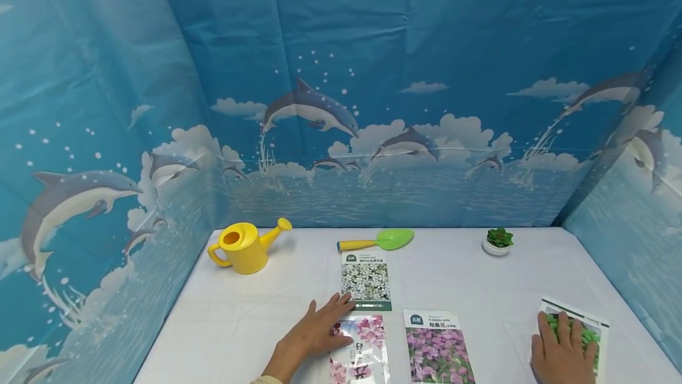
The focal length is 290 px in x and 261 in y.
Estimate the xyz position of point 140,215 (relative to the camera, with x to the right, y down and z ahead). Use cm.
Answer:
(-36.6, 4.7, 52.8)

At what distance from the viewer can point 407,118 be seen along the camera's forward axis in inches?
22.74

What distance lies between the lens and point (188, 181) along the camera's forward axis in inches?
27.02

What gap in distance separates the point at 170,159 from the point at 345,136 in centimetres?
37.9

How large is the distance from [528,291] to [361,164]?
489 millimetres

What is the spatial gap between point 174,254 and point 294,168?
34.7cm

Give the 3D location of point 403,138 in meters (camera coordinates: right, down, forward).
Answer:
(0.131, -0.126, 0.617)

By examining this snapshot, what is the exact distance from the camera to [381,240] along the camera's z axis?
2.647 ft

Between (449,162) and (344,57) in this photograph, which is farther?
(449,162)

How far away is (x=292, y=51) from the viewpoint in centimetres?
47.9

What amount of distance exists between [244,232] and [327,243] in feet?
0.77

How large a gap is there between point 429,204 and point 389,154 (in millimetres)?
234

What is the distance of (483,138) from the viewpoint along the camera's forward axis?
2.016 feet

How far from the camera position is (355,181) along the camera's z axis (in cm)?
71.6

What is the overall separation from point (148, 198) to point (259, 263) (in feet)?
1.09

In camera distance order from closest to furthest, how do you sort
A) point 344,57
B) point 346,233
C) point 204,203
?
point 344,57
point 204,203
point 346,233

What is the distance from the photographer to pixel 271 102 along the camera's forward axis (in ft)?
1.79

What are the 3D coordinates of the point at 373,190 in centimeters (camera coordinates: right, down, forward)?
(8.0, -0.6, 74.3)

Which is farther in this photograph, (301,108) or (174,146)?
(174,146)

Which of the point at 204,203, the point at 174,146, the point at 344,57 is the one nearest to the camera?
the point at 344,57

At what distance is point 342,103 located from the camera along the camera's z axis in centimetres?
54.9

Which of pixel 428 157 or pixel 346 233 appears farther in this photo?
pixel 346 233

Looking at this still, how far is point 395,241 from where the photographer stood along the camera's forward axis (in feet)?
2.61
